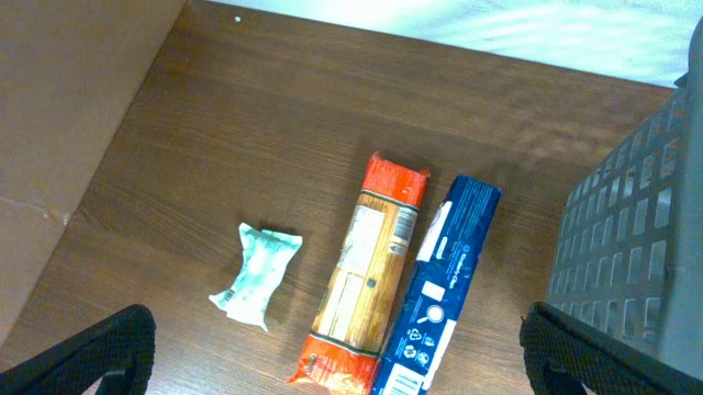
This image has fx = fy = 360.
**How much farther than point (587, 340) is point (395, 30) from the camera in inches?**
18.9 inches

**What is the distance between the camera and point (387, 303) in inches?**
16.6 inches

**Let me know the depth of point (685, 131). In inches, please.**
7.7 inches

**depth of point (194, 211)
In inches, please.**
20.0 inches

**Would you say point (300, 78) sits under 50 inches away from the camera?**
yes

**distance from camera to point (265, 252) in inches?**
17.6 inches

